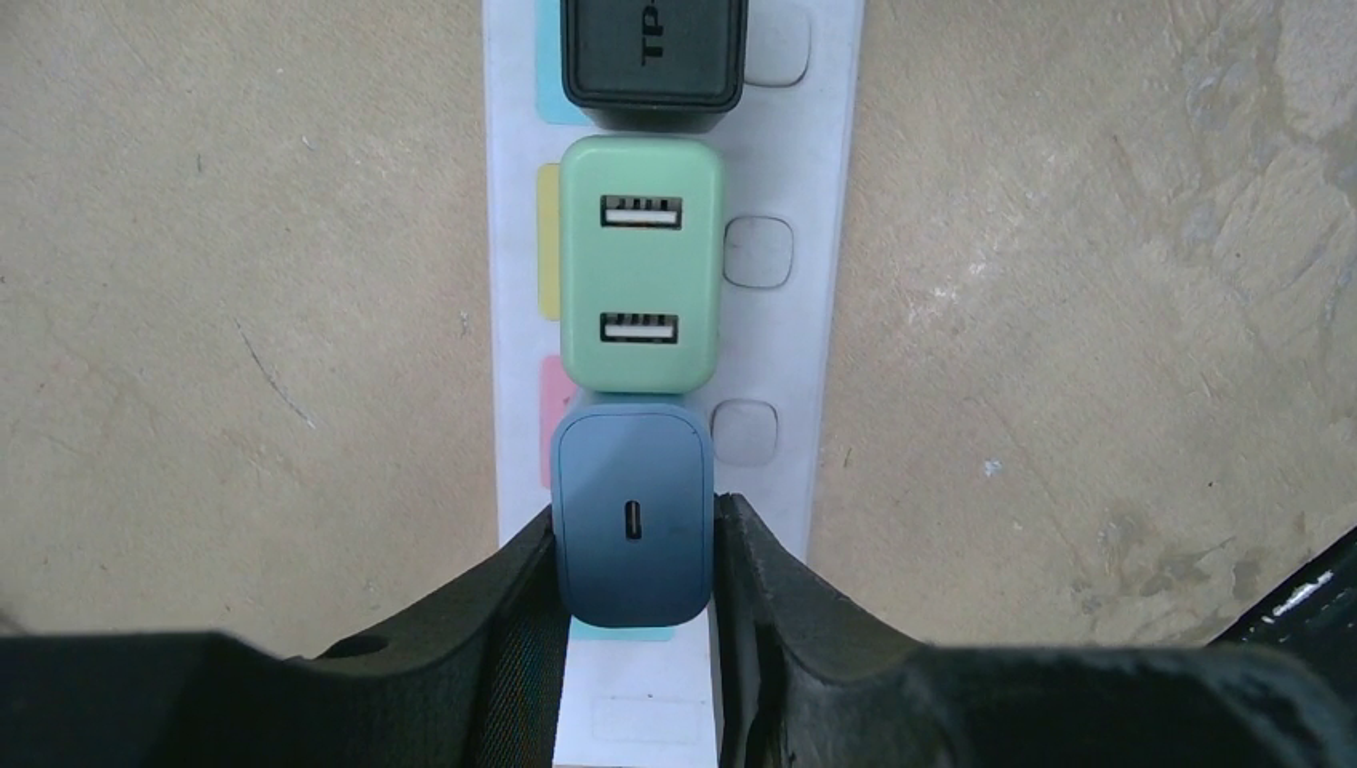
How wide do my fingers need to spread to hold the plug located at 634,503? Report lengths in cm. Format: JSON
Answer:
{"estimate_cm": 2.9}
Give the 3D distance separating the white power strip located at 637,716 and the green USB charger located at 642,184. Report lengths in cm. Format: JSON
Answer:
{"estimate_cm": 16.5}
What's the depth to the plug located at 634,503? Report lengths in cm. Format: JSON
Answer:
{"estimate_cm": 12.4}
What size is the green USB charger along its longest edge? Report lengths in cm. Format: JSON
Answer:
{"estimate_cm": 4.3}
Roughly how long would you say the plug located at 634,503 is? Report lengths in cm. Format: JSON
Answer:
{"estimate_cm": 4.4}
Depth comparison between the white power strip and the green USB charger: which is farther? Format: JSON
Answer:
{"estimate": "white power strip"}
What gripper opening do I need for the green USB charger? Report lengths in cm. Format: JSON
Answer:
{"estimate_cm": 2.8}
